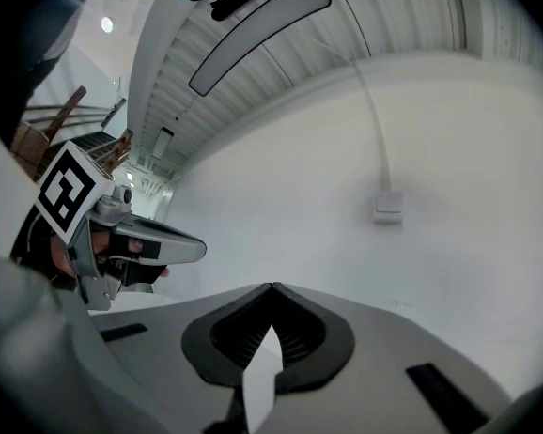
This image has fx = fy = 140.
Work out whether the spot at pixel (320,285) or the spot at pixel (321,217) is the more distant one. spot at pixel (321,217)
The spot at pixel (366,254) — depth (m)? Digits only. 0.37
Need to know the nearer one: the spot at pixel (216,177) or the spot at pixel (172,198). spot at pixel (216,177)
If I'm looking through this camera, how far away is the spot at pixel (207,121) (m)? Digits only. 1.71
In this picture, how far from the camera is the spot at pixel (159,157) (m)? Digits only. 2.22
